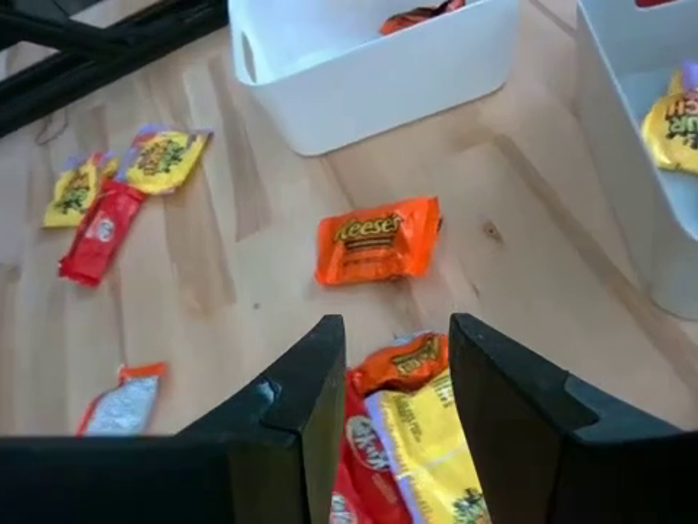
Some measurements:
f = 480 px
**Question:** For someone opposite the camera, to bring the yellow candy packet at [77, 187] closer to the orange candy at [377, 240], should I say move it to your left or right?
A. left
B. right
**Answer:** A.

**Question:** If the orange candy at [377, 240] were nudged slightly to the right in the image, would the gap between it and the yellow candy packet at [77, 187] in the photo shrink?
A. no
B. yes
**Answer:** A.

